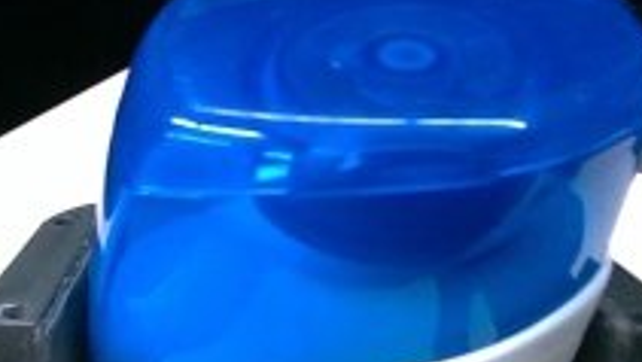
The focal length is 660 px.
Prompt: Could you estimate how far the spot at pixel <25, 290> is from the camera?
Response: 70 mm.

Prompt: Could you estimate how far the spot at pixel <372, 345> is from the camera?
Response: 63 mm.

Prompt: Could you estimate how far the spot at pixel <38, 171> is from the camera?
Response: 490 mm.

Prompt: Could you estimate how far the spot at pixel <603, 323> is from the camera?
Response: 76 mm.

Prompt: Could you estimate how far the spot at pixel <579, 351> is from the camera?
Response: 80 mm.

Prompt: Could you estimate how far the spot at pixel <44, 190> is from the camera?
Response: 473 mm.

